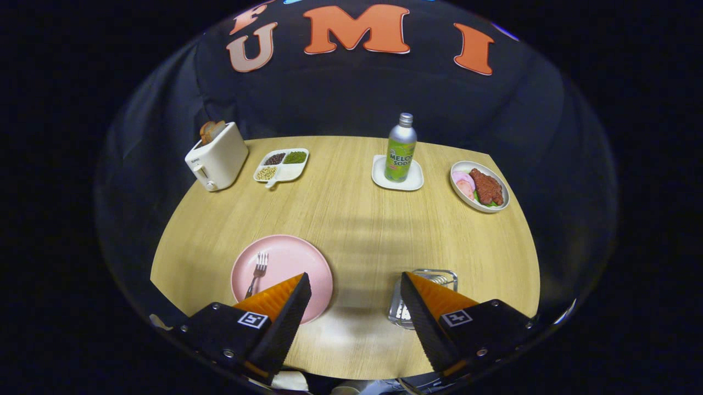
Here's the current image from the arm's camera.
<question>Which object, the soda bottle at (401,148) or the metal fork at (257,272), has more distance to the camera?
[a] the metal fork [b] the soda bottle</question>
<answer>b</answer>
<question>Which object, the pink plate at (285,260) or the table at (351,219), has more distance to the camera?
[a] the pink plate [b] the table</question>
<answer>b</answer>
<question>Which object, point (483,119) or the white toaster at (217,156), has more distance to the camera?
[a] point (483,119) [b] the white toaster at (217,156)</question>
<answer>a</answer>
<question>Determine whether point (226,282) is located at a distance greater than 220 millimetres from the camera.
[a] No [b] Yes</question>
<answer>b</answer>
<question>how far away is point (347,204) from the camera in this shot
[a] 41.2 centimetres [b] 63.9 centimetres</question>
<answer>a</answer>
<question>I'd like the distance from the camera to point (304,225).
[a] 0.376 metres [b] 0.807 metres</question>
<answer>a</answer>
